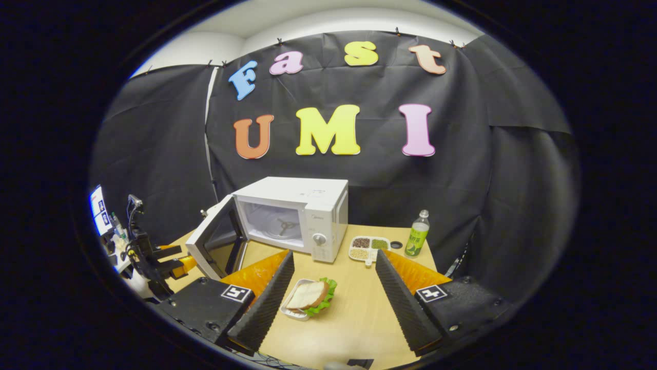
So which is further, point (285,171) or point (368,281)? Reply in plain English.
Point (285,171) is the more distant one.
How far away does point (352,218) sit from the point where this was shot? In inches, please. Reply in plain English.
The camera is 35.2 inches from point (352,218).
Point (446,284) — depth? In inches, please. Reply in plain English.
Somewhere near 2.5 inches.
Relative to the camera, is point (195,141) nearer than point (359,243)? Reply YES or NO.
NO
